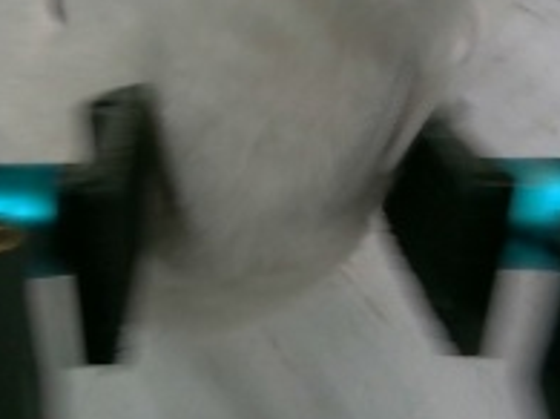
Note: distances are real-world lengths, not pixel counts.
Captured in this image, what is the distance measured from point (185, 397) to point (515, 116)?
110 millimetres

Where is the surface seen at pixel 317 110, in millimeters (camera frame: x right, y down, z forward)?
(5, -15, 93)

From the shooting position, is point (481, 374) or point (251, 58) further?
point (481, 374)

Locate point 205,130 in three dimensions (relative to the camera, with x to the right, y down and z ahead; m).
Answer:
(-0.012, -0.012, 0.096)

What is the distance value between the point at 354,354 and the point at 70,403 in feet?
0.212

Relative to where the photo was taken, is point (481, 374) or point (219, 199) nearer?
point (219, 199)

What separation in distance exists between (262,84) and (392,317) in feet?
0.235

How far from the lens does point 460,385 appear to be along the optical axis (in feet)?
0.439

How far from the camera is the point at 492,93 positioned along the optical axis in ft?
0.572

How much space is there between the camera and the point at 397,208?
0.107 meters

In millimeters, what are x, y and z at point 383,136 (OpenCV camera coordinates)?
(15, -11, 96)

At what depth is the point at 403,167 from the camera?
0.339 ft

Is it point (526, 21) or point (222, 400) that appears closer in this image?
point (222, 400)

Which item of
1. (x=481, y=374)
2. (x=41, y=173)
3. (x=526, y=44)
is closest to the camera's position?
(x=41, y=173)

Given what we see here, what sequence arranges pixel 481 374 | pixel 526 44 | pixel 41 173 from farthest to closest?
1. pixel 526 44
2. pixel 481 374
3. pixel 41 173

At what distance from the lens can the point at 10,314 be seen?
6.0 centimetres

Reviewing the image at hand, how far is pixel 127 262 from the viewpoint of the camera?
3.43 inches

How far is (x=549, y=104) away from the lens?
0.559ft

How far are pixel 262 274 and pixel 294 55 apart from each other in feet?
0.119

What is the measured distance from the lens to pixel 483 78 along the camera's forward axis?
0.584 ft

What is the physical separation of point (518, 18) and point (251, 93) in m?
0.128

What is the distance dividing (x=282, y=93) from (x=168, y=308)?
4.5 cm

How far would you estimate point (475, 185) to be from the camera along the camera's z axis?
0.278 feet
